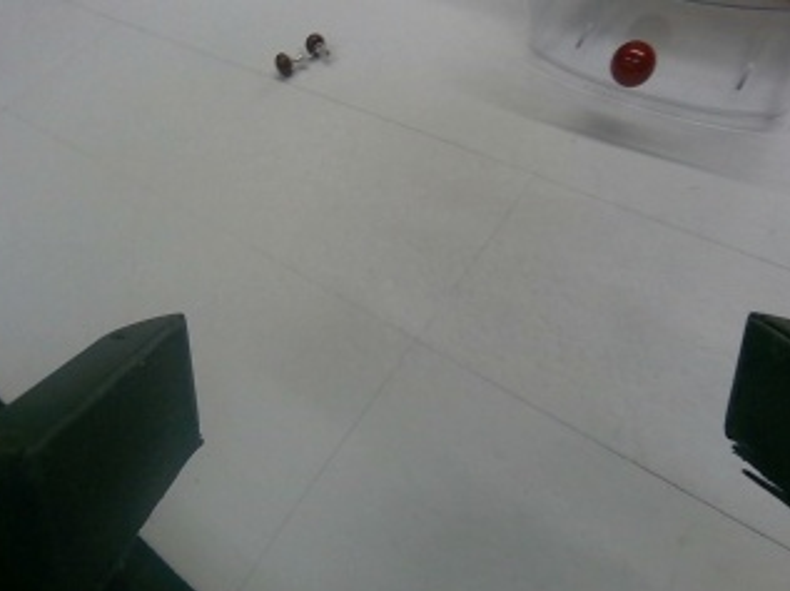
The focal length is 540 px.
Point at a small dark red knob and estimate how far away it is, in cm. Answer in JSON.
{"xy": [634, 66], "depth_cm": 21.3}
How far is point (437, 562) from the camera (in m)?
0.165
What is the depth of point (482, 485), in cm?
17.5
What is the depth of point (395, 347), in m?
0.204
